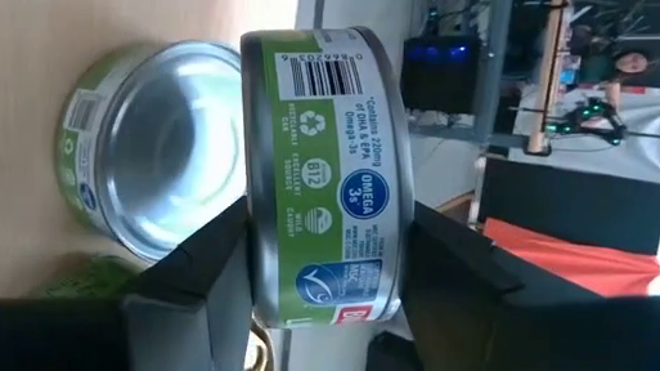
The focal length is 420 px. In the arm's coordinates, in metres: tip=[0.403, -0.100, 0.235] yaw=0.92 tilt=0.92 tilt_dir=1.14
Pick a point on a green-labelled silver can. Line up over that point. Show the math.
Green-labelled silver can: pixel (319, 165)
Going straight down, the gripper lands at: (177, 171)
Gap right in the picture: about -0.018 m (measured parallel to the ground, though from here the point appears right of the landing spot)
Gap up in the picture: about 0.017 m
Picture right, in the arm's axes = (cos(yaw), sin(yaw)) = (cos(0.92), sin(0.92)) = (0.606, 0.796)
Picture up, in the arm's axes = (-sin(yaw), cos(yaw)) = (-0.796, 0.606)
Move = gap right * picture right + gap up * picture up = -0.018 * (0.606, 0.796) + 0.017 * (-0.796, 0.606) = (-0.024, -0.004) m
Goal = tip + move = (0.403, -0.100) + (-0.024, -0.004) = (0.379, -0.104) m
Distance to move = sqrt((-0.024)^2 + (-0.004)^2) = 0.024 m
Lined up before moving (within 0.02 m)? 0.024 >= 0.02, so no
